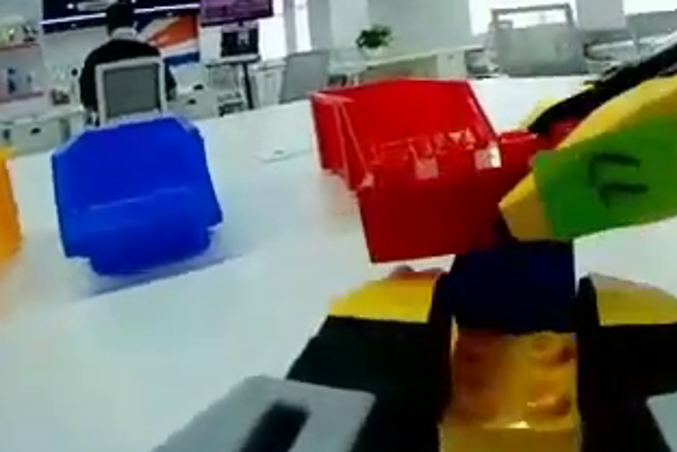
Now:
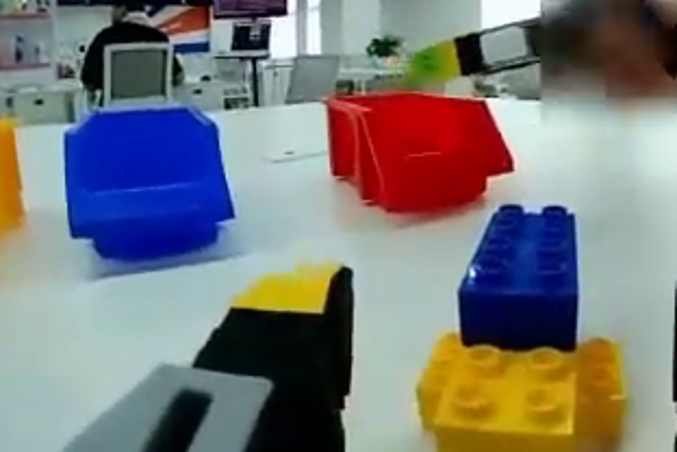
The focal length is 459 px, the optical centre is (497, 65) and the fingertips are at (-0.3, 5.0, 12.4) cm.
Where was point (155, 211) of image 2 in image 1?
[145, 223]
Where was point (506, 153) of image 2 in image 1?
[492, 133]
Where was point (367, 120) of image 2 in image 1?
[348, 110]
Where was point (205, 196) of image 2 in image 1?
[193, 203]
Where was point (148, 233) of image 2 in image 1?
[141, 245]
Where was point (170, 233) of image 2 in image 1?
[163, 243]
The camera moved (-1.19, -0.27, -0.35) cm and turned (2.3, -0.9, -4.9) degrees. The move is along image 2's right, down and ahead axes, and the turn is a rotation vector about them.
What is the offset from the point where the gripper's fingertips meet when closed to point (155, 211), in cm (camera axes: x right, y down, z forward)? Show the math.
In image 1: (145, 223)
Lens distortion: too large to triangulate
Depth by eye: about 20.5 cm
Right of the camera: about -20.2 cm
Down from the camera: about 8.7 cm
From the fingertips = (right, down, depth) - fingertips = (-20.2, 8.7, 20.5) - (-0.3, 5.0, 12.4) = (-19.9, 3.7, 8.1) cm
Between the fingers? no
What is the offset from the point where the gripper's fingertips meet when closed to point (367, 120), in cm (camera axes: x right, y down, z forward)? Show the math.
In image 1: (348, 110)
Lens distortion: too large to triangulate
Depth by eye: about 32.9 cm
Right of the camera: about -9.6 cm
Down from the camera: about 4.1 cm
From the fingertips = (right, down, depth) - fingertips = (-9.6, 4.1, 32.9) - (-0.3, 5.0, 12.4) = (-9.3, -0.9, 20.5) cm
Between the fingers? no
